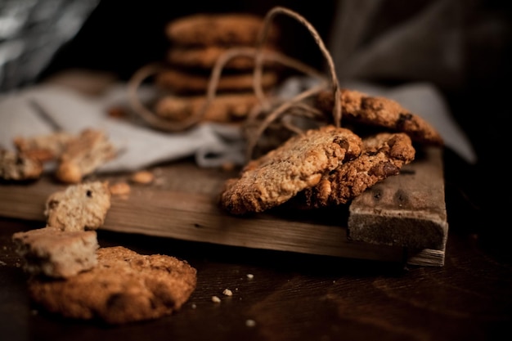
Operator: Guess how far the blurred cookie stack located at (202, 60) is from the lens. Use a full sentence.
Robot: From where the picture was taken, the blurred cookie stack located at (202, 60) is about 19.9 inches away.
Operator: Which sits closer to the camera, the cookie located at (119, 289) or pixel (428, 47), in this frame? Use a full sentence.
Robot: Between pixel (428, 47) and the cookie located at (119, 289), the nearer to the camera turns out to be the cookie located at (119, 289).
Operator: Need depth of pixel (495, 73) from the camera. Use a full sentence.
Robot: Relative to the camera, pixel (495, 73) sits at a depth of 21.8 inches.
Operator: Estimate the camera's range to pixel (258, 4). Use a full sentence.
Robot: The distance from the camera to pixel (258, 4) is 25.5 inches.
